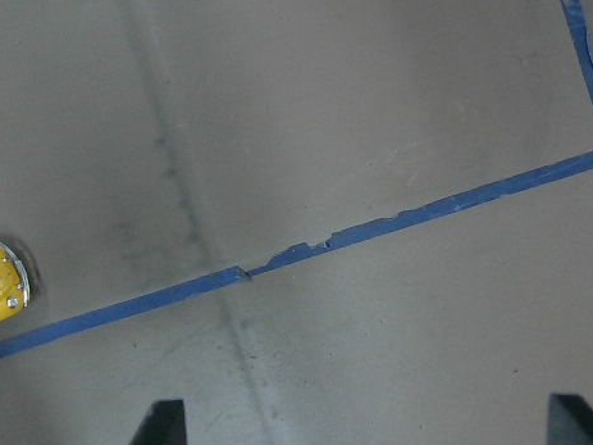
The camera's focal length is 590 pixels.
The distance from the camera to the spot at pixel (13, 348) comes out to 396 mm.
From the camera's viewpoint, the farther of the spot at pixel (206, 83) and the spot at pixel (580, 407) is the spot at pixel (206, 83).
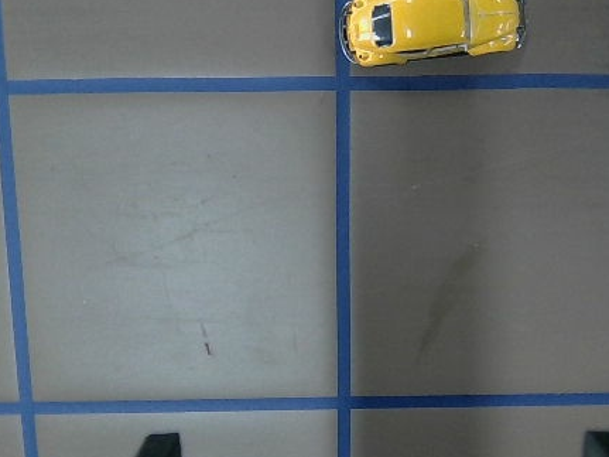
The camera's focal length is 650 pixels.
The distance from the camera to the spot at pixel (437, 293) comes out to 488 mm.
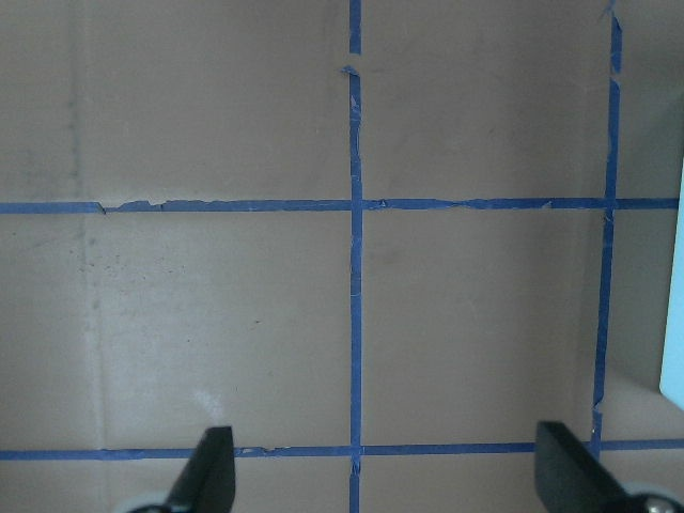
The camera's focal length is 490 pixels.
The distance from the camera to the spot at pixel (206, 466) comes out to 121 mm.
